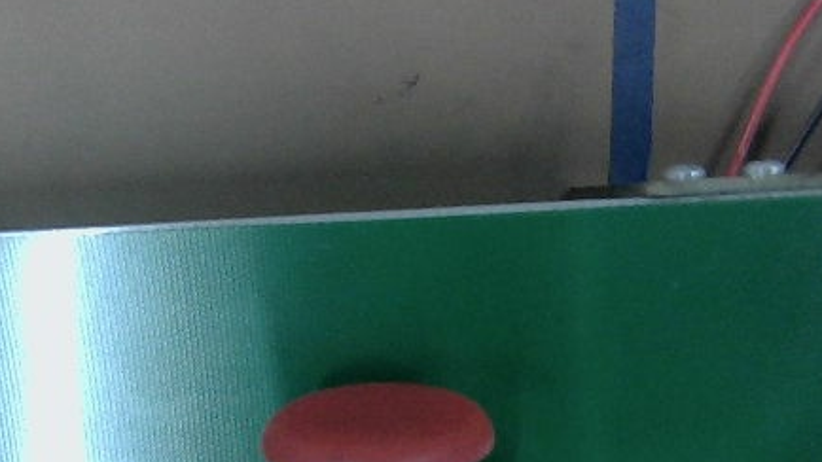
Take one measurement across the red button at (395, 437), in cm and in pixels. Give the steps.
Actual size ≈ 3.9 cm
Endpoints: (264, 437), (493, 437)
Apparent size = 493 − 264 = 229 px
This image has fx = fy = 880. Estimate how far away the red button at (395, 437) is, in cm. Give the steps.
Distance = focal length × actual size / apparent size = 880 × 3.9 / 229 = 15.0 cm
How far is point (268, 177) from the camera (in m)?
0.230
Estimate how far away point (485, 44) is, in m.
0.222
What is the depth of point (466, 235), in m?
0.160
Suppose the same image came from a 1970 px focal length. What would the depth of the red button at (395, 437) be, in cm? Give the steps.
Distance = focal length × actual size / apparent size = 1970 × 3.9 / 229 = 33.6 cm
